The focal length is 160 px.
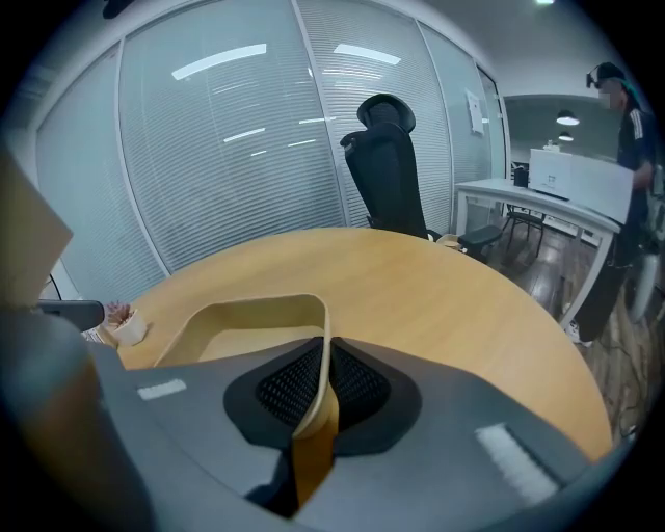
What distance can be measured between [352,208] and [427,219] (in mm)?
678

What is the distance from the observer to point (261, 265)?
335 mm

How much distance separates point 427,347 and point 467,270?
0.134m

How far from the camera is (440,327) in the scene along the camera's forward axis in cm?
11.9

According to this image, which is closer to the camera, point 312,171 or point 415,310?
point 415,310

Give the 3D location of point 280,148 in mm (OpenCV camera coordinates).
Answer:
(-239, -541, 616)

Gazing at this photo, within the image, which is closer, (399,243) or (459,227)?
(399,243)

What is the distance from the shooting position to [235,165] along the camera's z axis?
1.913ft

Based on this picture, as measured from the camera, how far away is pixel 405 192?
39.8 centimetres

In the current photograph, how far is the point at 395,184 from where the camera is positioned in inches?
16.32

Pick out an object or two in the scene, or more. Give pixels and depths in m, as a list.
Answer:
- office chair (387,171): 0.415 m

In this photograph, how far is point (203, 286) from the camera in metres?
0.307

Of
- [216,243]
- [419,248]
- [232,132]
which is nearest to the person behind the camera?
[419,248]

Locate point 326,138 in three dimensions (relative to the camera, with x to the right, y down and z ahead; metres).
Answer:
(-0.023, -0.624, 0.661)

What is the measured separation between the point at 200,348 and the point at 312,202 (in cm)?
76.7

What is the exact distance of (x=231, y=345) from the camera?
0.138 meters

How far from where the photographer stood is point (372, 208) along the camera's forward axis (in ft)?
2.156

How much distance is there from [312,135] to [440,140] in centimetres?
97.8
